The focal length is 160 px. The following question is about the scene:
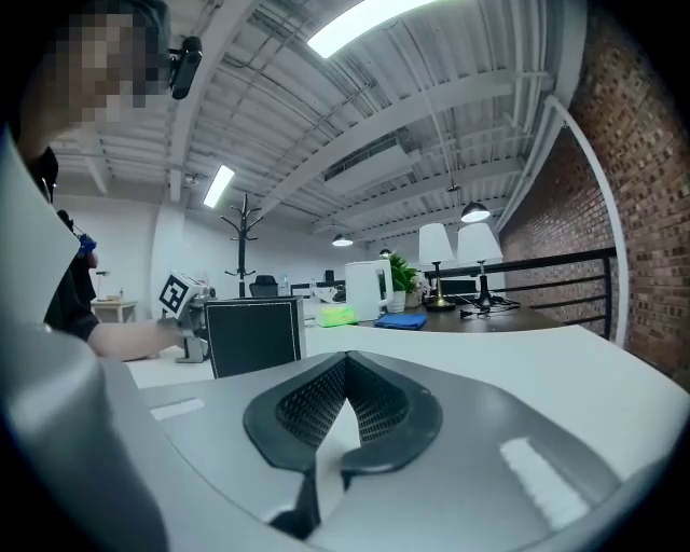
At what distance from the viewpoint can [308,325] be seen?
1.858 ft

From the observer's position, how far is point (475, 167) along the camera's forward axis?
235.4cm

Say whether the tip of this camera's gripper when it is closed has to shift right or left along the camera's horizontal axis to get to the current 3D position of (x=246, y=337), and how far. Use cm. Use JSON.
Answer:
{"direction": "left", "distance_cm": 8.4}

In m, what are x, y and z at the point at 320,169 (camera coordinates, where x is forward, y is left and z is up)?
(2.292, 0.409, 1.639)

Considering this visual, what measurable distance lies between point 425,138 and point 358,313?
9.387 feet

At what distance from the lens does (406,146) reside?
2011mm

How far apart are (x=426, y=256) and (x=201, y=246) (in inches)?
163.05

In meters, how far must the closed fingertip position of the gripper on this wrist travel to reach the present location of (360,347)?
0.246

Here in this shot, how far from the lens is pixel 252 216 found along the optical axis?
138.10 inches

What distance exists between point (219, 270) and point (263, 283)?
149.2 centimetres

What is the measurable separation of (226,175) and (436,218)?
5.180 metres

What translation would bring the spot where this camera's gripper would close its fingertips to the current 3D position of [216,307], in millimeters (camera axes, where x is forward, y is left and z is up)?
(19, 114, 22)

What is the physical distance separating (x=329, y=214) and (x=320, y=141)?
101.29 inches

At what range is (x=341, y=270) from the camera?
5441 mm

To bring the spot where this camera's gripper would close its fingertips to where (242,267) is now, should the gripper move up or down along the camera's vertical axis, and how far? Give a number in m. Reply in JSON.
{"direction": "up", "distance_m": 0.107}

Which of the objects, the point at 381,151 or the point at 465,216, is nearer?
the point at 381,151

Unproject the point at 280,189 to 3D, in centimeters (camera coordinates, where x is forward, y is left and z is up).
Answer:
(284.4, 128.5, 165.5)

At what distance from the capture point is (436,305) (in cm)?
66.8

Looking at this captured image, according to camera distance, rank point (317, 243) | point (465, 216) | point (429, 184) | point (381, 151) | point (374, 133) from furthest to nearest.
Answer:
1. point (317, 243)
2. point (429, 184)
3. point (465, 216)
4. point (381, 151)
5. point (374, 133)

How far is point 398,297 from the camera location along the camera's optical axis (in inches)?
28.28

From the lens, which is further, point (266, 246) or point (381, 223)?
point (381, 223)

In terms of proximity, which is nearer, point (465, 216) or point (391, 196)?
point (465, 216)

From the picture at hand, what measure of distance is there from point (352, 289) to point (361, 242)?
5671 mm

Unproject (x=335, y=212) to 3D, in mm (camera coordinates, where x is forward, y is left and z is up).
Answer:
(4472, 311, 1742)

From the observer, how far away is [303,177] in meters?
2.495

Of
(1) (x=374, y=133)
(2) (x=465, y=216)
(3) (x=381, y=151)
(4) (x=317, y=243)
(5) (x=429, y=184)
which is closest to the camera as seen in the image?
(1) (x=374, y=133)

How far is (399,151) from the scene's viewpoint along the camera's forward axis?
1.923 metres
